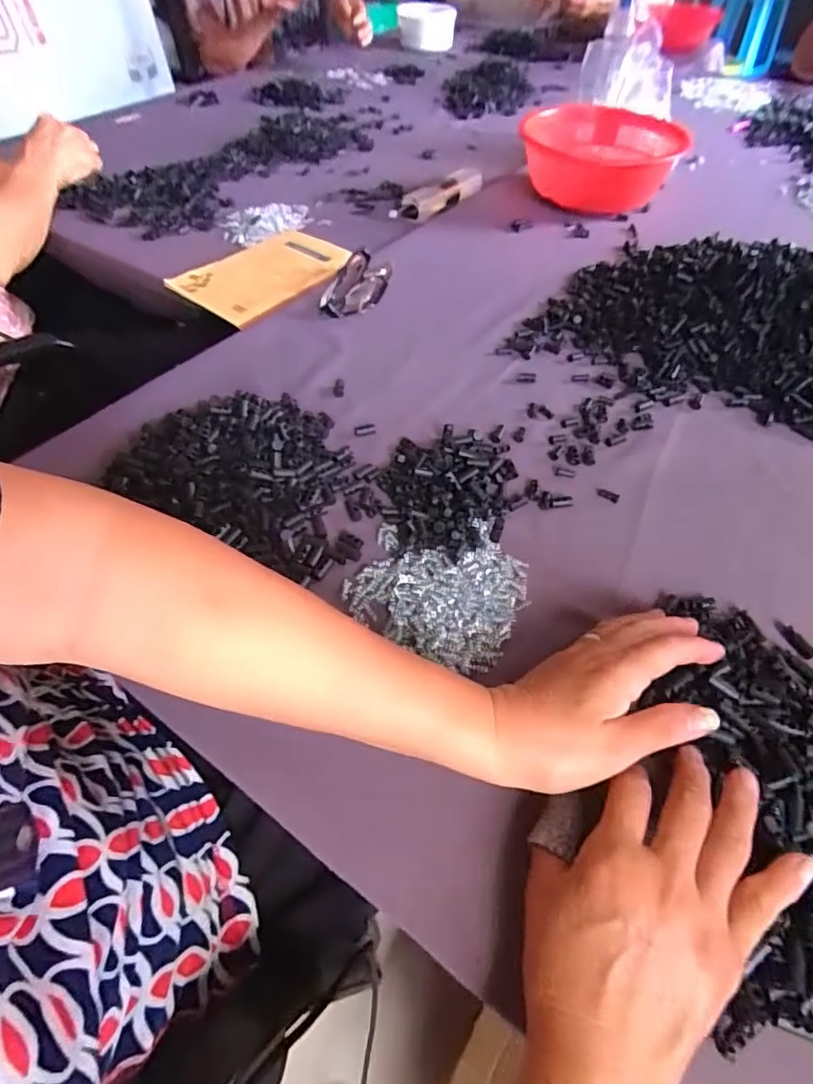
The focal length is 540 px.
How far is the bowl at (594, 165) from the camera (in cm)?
82.1
